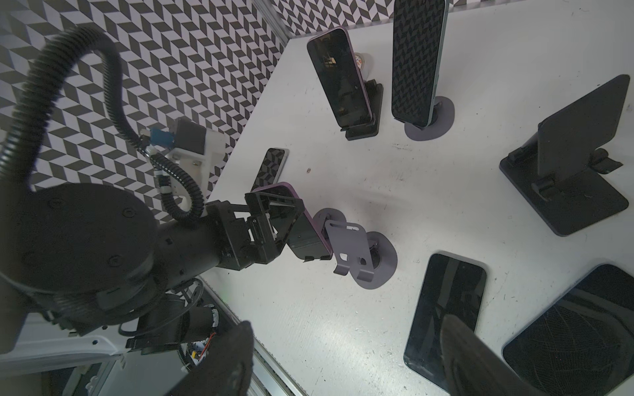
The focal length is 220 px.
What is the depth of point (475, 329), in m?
0.260
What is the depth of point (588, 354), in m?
0.213
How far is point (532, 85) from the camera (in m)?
0.325
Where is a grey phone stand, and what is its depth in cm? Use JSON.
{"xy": [364, 252], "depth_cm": 27.6}
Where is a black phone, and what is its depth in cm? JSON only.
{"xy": [419, 15], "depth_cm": 25.5}
